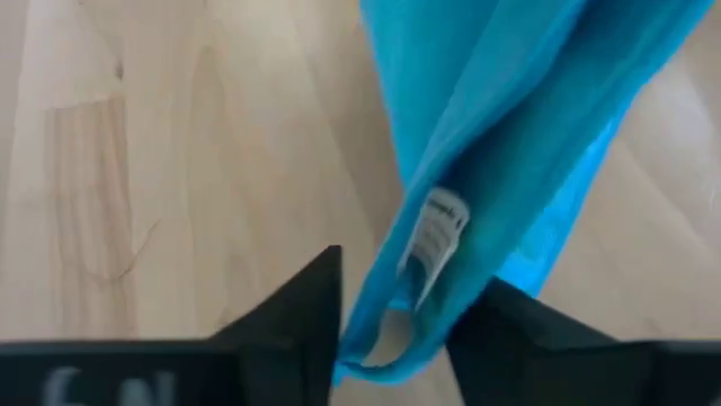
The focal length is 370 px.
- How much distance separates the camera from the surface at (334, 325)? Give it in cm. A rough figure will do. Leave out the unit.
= 8
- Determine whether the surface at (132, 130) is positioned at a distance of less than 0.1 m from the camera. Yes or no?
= No.
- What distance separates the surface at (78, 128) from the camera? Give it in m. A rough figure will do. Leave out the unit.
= 0.17
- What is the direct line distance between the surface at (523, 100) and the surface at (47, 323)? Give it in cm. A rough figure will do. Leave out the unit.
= 17
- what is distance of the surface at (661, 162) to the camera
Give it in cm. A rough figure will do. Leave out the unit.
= 18
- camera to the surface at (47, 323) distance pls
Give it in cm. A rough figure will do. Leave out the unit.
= 13
